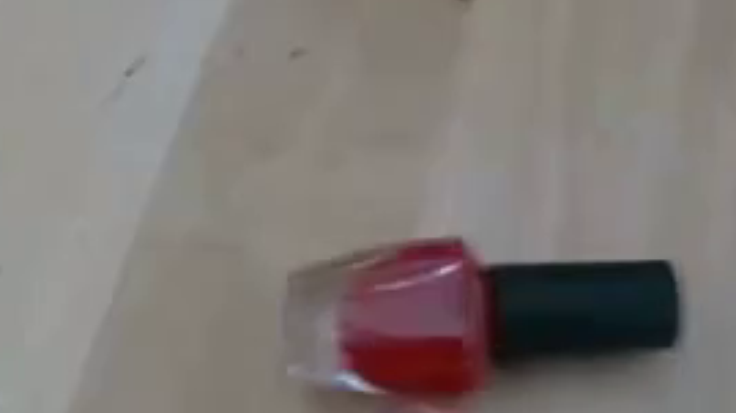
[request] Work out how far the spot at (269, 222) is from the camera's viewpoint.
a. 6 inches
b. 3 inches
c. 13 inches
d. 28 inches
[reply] a
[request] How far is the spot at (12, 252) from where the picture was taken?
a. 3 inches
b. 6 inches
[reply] b
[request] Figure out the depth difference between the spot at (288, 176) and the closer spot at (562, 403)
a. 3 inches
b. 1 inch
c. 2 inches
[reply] b
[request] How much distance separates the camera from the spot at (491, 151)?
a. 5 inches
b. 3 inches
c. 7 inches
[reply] c
